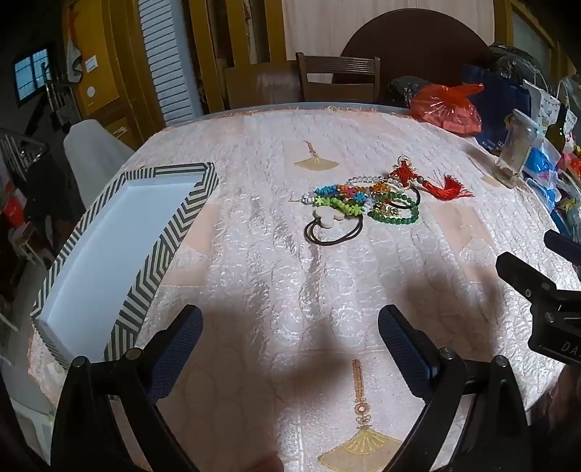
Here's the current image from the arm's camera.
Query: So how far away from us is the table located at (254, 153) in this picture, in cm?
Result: Roughly 38.6 centimeters
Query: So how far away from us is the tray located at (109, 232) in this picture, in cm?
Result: Roughly 27.6 centimeters
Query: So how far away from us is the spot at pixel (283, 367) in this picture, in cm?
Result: Roughly 16.1 centimeters
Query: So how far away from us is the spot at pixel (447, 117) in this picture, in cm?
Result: Roughly 43.9 centimeters
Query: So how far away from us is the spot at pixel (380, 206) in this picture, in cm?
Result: Roughly 26.7 centimeters
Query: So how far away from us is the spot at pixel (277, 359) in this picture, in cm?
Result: Roughly 16.5 centimeters
